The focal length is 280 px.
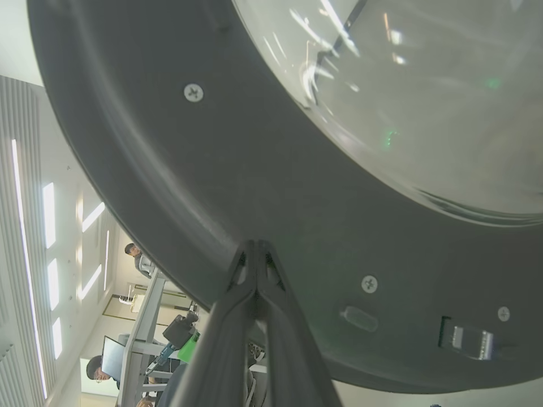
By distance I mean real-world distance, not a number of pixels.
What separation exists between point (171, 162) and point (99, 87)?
0.04m

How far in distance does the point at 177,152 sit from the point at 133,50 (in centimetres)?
4.1

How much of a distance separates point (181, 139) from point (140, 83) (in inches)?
0.94

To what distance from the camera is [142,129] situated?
0.10 meters

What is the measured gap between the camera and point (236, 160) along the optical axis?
11.5 cm

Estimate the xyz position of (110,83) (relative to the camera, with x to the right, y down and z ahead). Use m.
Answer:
(-0.058, -0.043, 0.097)

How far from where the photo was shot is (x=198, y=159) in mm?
109

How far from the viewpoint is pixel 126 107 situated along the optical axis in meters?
0.10

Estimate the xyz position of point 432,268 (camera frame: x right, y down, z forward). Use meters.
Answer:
(0.075, 0.030, 0.134)

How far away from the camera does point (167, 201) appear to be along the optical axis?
10.0cm

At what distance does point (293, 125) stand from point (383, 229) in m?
0.06

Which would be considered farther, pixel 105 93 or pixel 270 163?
pixel 270 163

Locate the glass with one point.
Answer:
(453, 84)

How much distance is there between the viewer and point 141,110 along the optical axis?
0.329 feet

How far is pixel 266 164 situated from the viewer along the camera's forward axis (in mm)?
118

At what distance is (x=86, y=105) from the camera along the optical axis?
0.307 ft
